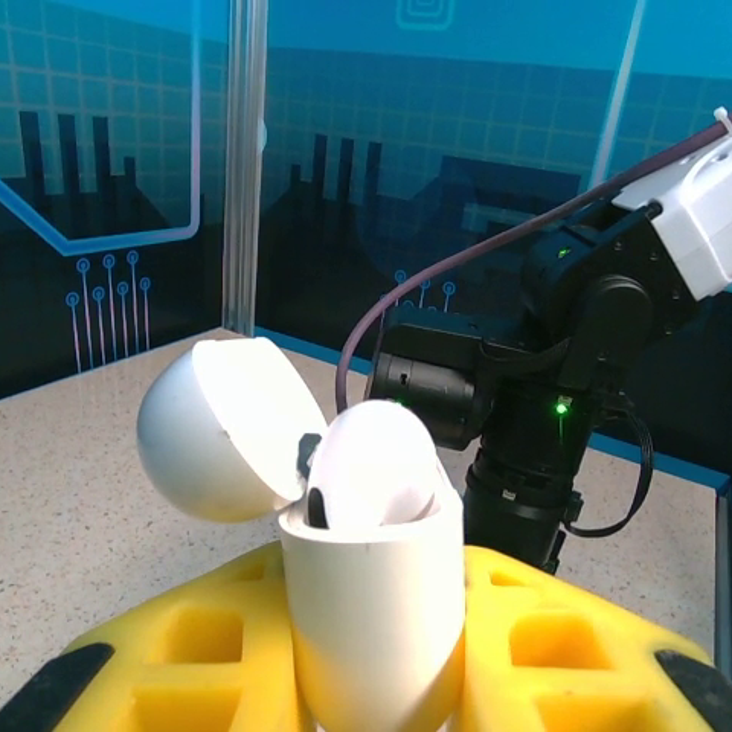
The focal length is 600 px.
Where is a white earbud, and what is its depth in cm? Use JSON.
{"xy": [375, 473], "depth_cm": 7.2}
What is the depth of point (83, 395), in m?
0.672
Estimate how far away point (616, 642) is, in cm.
6.5
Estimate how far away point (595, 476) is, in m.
0.630
